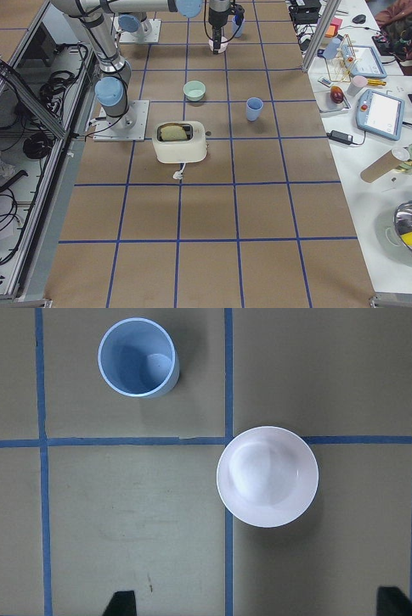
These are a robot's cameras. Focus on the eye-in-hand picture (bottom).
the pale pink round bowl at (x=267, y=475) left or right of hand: right
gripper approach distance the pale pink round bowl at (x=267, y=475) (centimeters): 34.5
